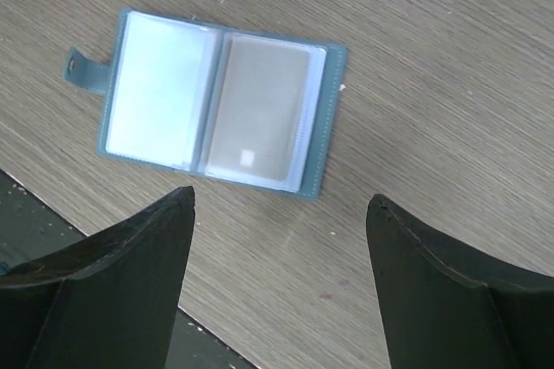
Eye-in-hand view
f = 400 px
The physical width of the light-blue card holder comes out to 0.100 meters.
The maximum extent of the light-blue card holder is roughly 0.172 meters.
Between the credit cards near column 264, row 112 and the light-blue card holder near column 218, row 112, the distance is 0.031 meters.
